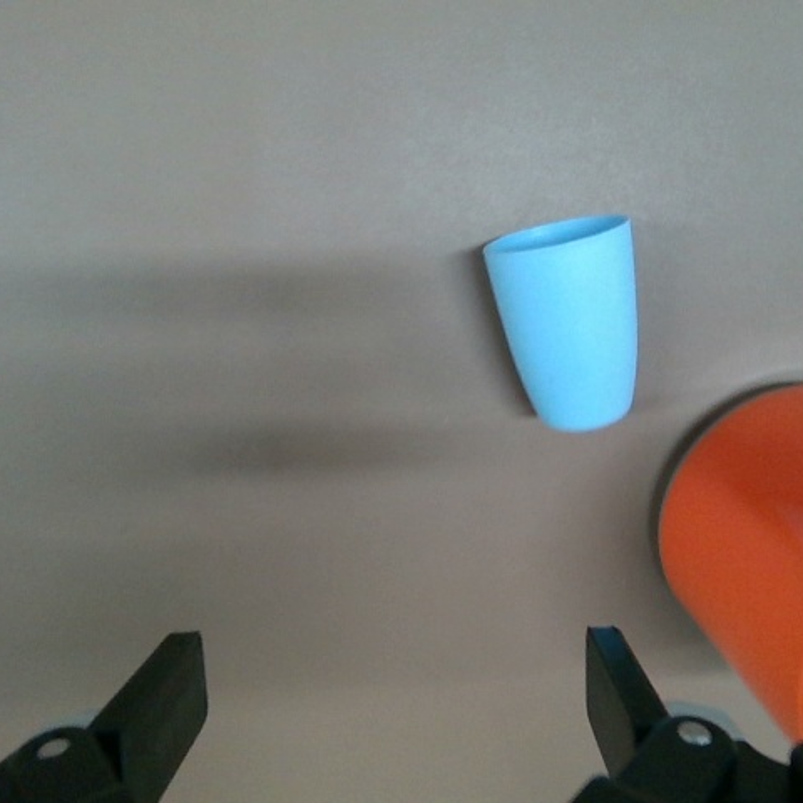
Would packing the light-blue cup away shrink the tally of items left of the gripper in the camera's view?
no
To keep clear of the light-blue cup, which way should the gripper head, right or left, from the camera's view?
left
